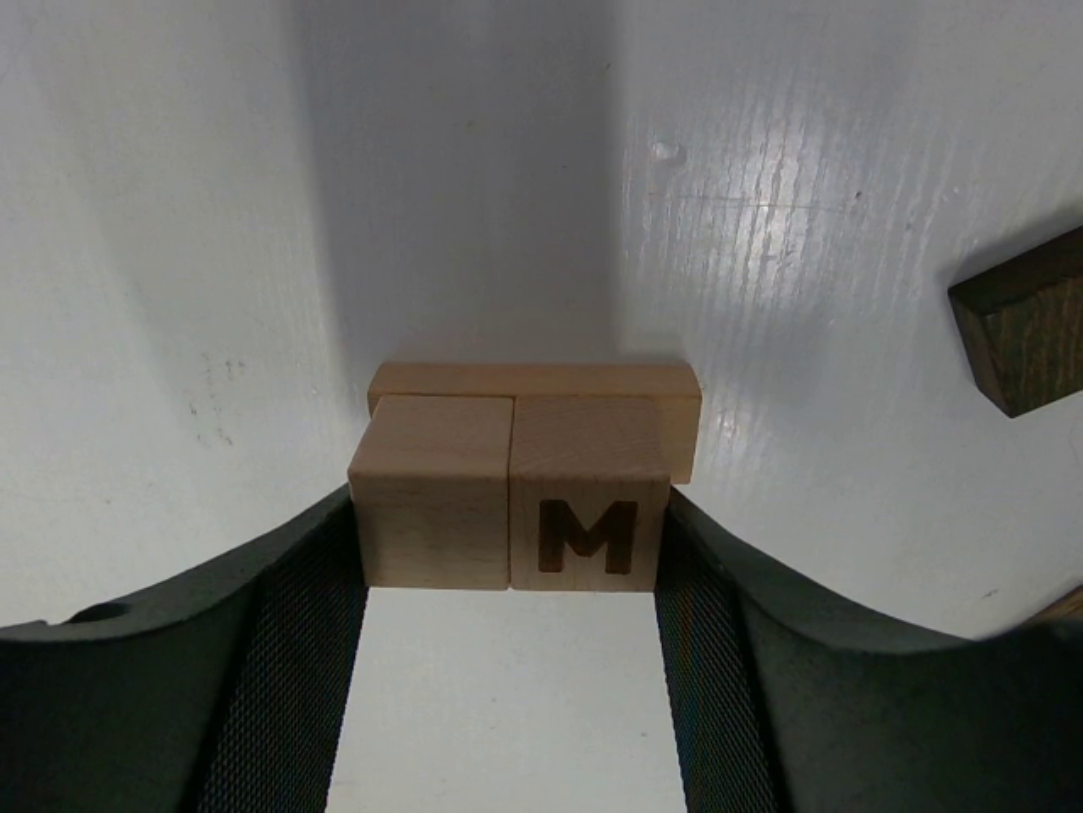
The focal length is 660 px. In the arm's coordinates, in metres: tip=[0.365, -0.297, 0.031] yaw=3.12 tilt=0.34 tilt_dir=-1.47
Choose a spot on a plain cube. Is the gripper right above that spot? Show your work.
Plain cube: pixel (432, 495)
Going straight down, the gripper lands at: (512, 489)
Offset right in the image ≈ -0.012 m
Offset up in the image ≈ 0.015 m
Image right, in the arm's axes = (cos(yaw), sin(yaw)) = (cos(3.12), sin(3.12)) = (-1.000, 0.022)
Image up, in the arm's axes = (-sin(yaw), cos(yaw)) = (-0.022, -1.000)
Move = offset right × image right + offset up × image up = -0.012 × (-1.000, 0.022) + 0.015 × (-0.022, -1.000) = (0.012, -0.015) m
New position = tip + move = (0.365, -0.297) + (0.012, -0.015) = (0.377, -0.312) m
Length of the move = √(0.012² + (-0.015)²) = 0.019 m
Lined up (within 0.02 m)? 0.019 < 0.02, so yes
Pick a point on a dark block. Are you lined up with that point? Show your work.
Dark block: pixel (1024, 324)
Going straight down, the gripper lands at: (512, 489)
Offset right in the image ≈ 0.105 m
Offset up in the image ≈ 0.038 m
Image right, in the arm's axes = (cos(yaw), sin(yaw)) = (cos(3.12), sin(3.12)) = (-1.000, 0.022)
Image up, in the arm's axes = (-sin(yaw), cos(yaw)) = (-0.022, -1.000)
Move = offset right × image right + offset up × image up = 0.105 × (-1.000, 0.022) + 0.038 × (-0.022, -1.000) = (-0.106, -0.036) m
New position = tip + move = (0.365, -0.297) + (-0.106, -0.036) = (0.259, -0.333) m
Length of the move = √((-0.106)² + (-0.036)²) = 0.112 m
Lined up (within 0.02 m)? 0.112 ≥ 0.02, so no
